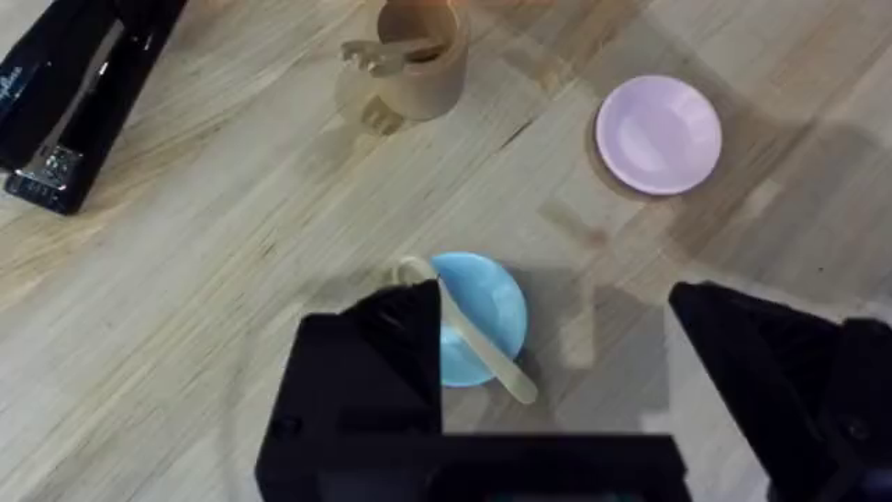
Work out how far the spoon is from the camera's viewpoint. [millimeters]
~289 mm
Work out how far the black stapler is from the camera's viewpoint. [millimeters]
~288 mm
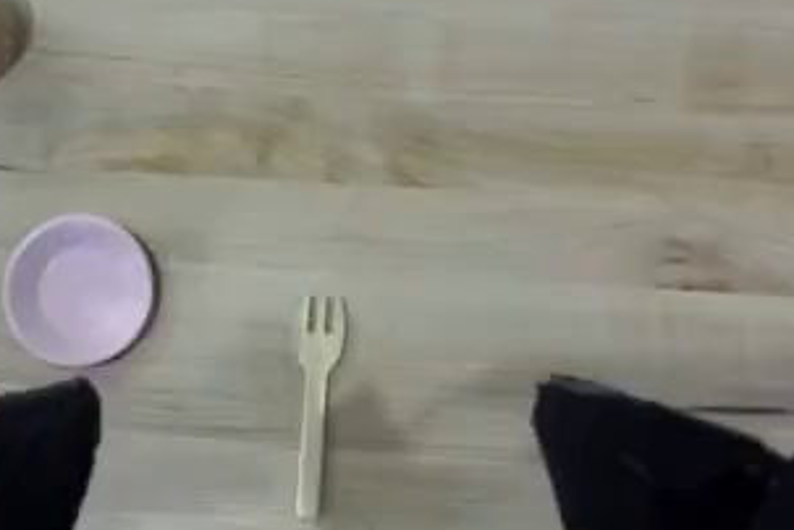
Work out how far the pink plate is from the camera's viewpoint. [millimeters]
~501 mm
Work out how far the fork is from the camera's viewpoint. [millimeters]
~488 mm
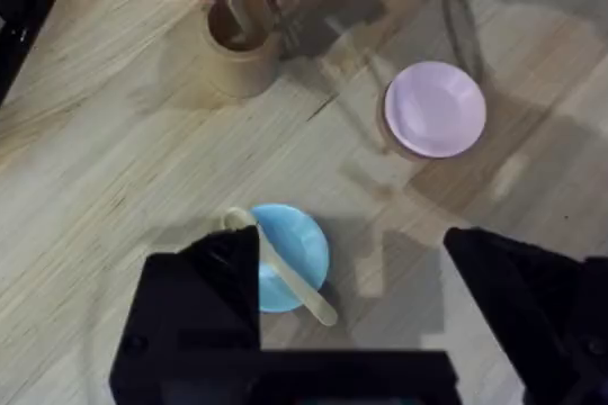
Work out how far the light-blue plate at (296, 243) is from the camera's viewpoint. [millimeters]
~306 mm
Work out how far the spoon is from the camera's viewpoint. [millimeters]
~290 mm
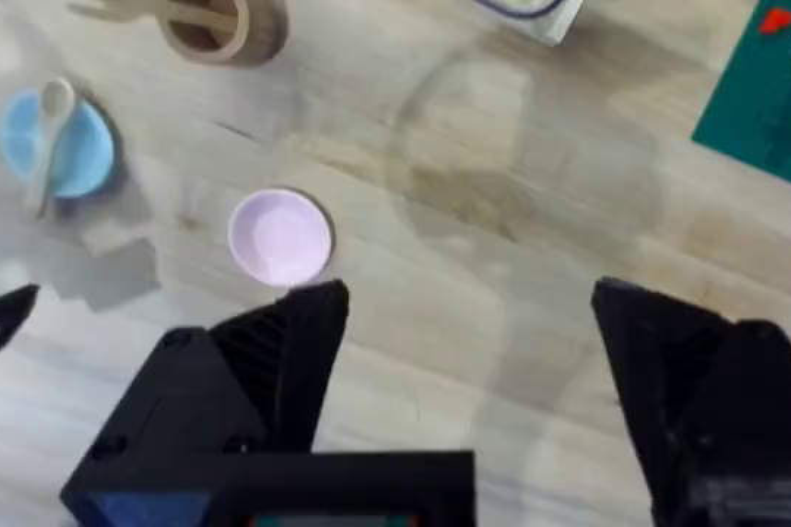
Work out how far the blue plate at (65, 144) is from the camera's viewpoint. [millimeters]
~398 mm
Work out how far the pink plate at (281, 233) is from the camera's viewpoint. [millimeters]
~425 mm
